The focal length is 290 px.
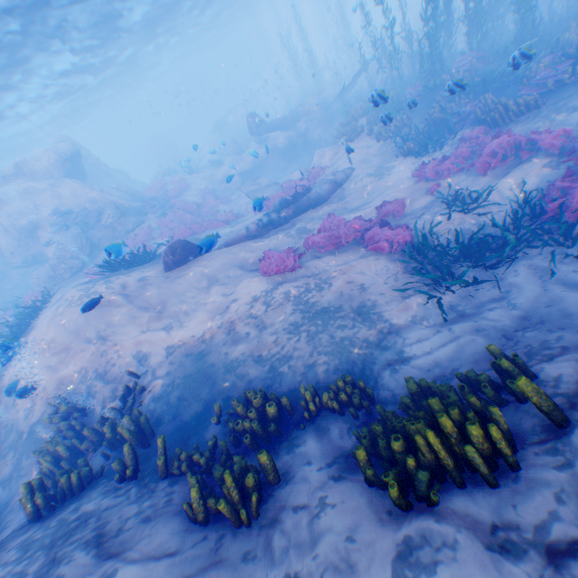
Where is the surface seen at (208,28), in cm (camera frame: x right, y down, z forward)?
(-1107, -3570, 3959)

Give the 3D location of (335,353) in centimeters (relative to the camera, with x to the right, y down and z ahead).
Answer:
(109, 152, 679)

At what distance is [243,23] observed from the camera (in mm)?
52469

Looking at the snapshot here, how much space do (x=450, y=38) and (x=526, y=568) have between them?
2228cm

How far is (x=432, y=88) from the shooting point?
1480 centimetres

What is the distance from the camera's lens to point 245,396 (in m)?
6.12

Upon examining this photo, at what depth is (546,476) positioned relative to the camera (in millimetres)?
2709

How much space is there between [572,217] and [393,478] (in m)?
7.33

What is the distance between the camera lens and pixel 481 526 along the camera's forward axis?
2.62 metres

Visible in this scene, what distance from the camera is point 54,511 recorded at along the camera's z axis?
16.1 ft

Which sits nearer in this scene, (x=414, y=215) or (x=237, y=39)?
(x=414, y=215)

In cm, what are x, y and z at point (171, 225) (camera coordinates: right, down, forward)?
(-761, -411, 1867)

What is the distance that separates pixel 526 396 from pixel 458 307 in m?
3.87

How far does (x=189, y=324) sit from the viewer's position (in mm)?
8844

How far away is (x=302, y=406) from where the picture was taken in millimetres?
5738

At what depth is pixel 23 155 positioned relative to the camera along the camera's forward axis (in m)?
45.4

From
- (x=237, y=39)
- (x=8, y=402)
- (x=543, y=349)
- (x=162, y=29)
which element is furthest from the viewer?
(x=237, y=39)

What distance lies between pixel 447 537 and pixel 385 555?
59 cm

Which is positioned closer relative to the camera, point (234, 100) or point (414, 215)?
point (414, 215)

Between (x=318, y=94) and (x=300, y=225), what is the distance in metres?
24.8

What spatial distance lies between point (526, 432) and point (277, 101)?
56083 millimetres

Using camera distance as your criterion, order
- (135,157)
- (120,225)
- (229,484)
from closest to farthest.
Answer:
(229,484)
(120,225)
(135,157)
